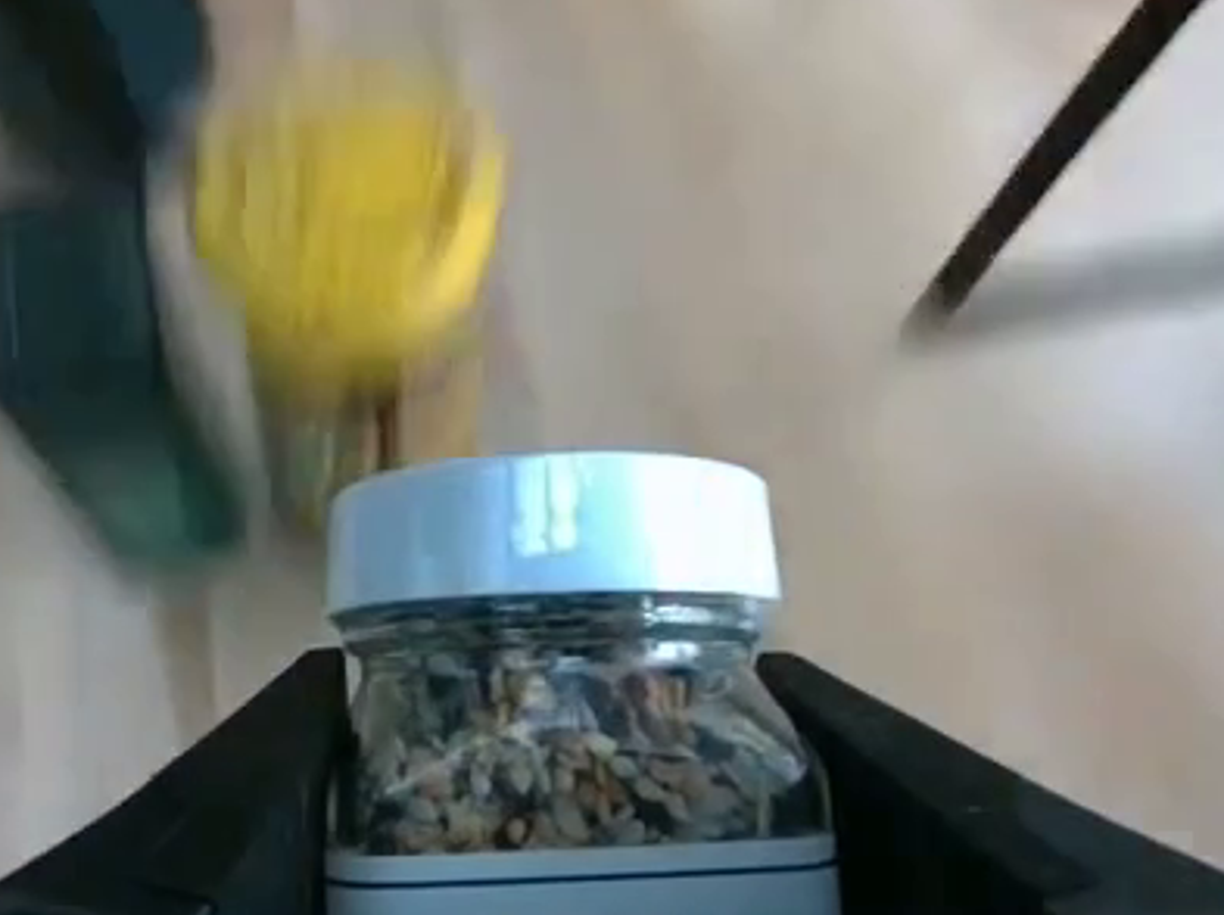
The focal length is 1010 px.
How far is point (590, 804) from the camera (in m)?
0.082
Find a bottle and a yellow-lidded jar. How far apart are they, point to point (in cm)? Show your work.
Bottle: pixel (587, 888), depth ≈ 8.1 cm
Yellow-lidded jar: pixel (344, 191), depth ≈ 16.1 cm
Offset in the image plane ≈ 8.8 cm
Depth offset = 16.1 − 8.1 = 8.0 cm
Distance = √(offset in the image plane² + depth offset²) = √(8.8² + 8.0²) = 11.9 cm
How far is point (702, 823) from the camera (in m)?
0.081
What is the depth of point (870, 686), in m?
0.242
